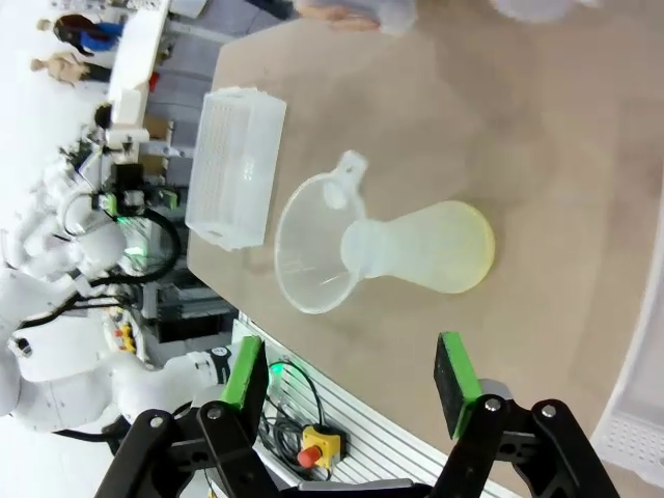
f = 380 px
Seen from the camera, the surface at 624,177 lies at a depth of 28 cm.
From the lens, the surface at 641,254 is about 27 cm away.
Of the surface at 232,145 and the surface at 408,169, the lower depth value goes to the surface at 408,169.
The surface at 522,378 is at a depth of 36 cm.
